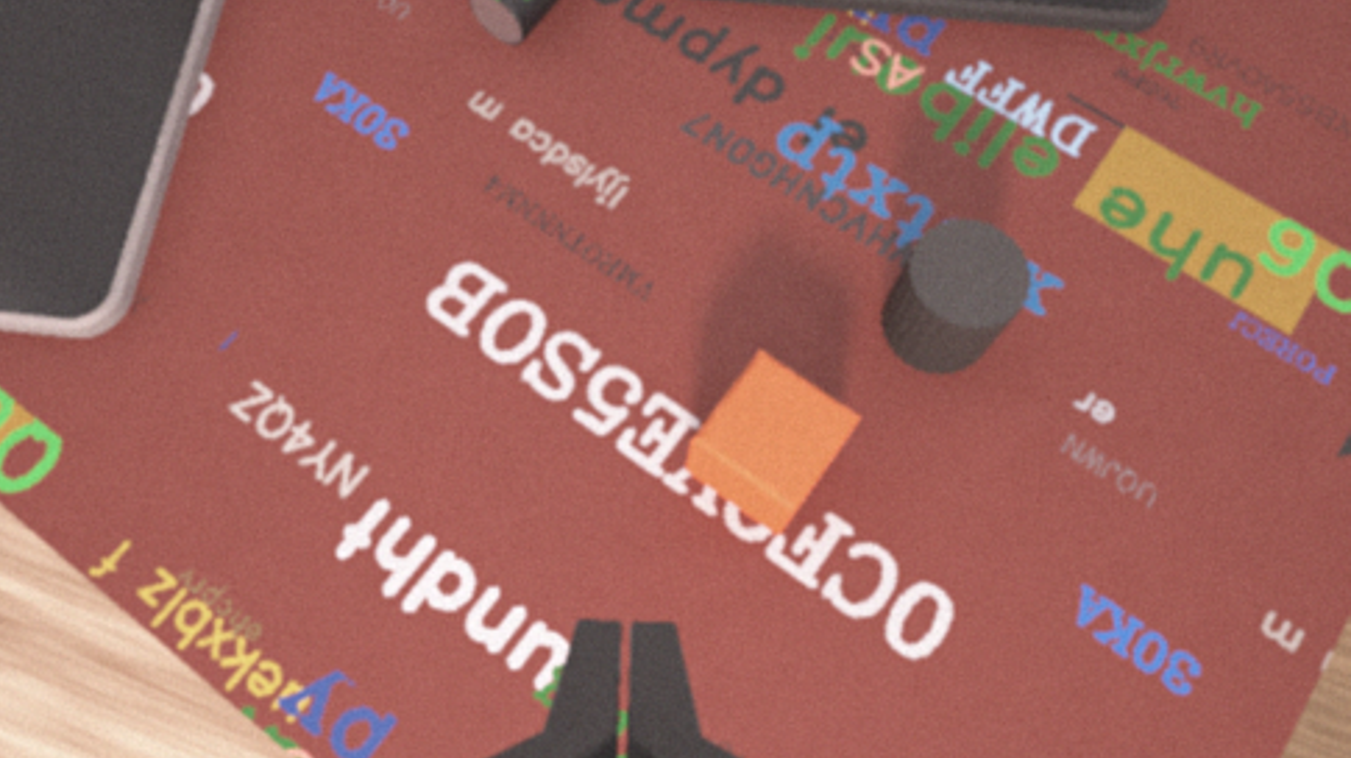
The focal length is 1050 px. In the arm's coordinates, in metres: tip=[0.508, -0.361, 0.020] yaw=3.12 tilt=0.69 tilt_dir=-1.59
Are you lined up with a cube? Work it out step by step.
Cube: at (770, 441)
Going straight down, the gripper lands at: (624, 730)
Gap right in the image ≈ 0.029 m
Gap up in the image ≈ 0.058 m
Image right, in the arm's axes = (cos(yaw), sin(yaw)) = (cos(3.12), sin(3.12)) = (-1.000, 0.022)
Image up, in the arm's axes = (-sin(yaw), cos(yaw)) = (-0.022, -1.000)
Move = gap right · image right + gap up · image up = 0.029 · (-1.000, 0.022) + 0.058 · (-0.022, -1.000) = (-0.030, -0.057) m
Target = tip + move = (0.508, -0.361) + (-0.030, -0.057) = (0.478, -0.418) m
Distance to move = √((-0.030)² + (-0.057)²) = 0.064 m
Lined up (within 0.02 m)? 0.064 ≥ 0.02, so no
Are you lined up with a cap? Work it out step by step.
Cap: at (954, 296)
Going straight down, the gripper lands at: (624, 730)
Gap right in the image ≈ 0.069 m
Gap up in the image ≈ 0.093 m
Image right, in the arm's axes = (cos(yaw), sin(yaw)) = (cos(3.12), sin(3.12)) = (-1.000, 0.022)
Image up, in the arm's axes = (-sin(yaw), cos(yaw)) = (-0.022, -1.000)
Move = gap right · image right + gap up · image up = 0.069 · (-1.000, 0.022) + 0.093 · (-0.022, -1.000) = (-0.071, -0.091) m
Target = tip + move = (0.508, -0.361) + (-0.071, -0.091) = (0.437, -0.452) m
Distance to move = √((-0.071)² + (-0.091)²) = 0.115 m
Lined up (within 0.02 m)? 0.115 ≥ 0.02, so no
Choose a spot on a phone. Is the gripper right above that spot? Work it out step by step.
Phone: at (71, 71)
Going straight down, the gripper lands at: (624, 730)
Gap right in the image ≈ -0.151 m
Gap up in the image ≈ 0.159 m
Image right, in the arm's axes = (cos(yaw), sin(yaw)) = (cos(3.12), sin(3.12)) = (-1.000, 0.022)
Image up, in the arm's axes = (-sin(yaw), cos(yaw)) = (-0.022, -1.000)
Move = gap right · image right + gap up · image up = -0.151 · (-1.000, 0.022) + 0.159 · (-0.022, -1.000) = (0.148, -0.162) m
Target = tip + move = (0.508, -0.361) + (0.148, -0.162) = (0.656, -0.523) m
Distance to move = √(0.148² + (-0.162)²) = 0.219 m
Lined up (within 0.02 m)? 0.219 ≥ 0.02, so no
